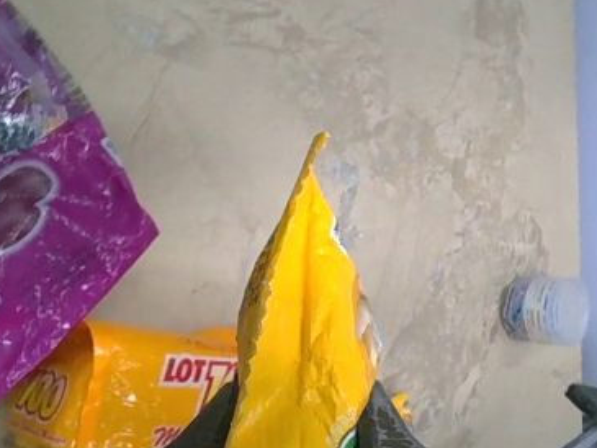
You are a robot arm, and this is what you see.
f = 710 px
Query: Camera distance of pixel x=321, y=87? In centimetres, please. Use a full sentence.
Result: Pixel x=321, y=87 is at a depth of 44.1 cm.
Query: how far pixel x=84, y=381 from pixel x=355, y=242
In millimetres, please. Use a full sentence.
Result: Pixel x=84, y=381 and pixel x=355, y=242 sit about 235 mm from each other.
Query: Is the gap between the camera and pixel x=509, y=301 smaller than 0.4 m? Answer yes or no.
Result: No.
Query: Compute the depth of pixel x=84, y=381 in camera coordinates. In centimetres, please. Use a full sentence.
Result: Pixel x=84, y=381 appears at a camera distance of 26.6 cm.
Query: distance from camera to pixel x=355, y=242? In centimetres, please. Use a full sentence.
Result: From the viewpoint of this photo, pixel x=355, y=242 is 46.3 cm away.
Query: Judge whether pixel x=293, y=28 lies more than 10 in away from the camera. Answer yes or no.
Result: Yes.
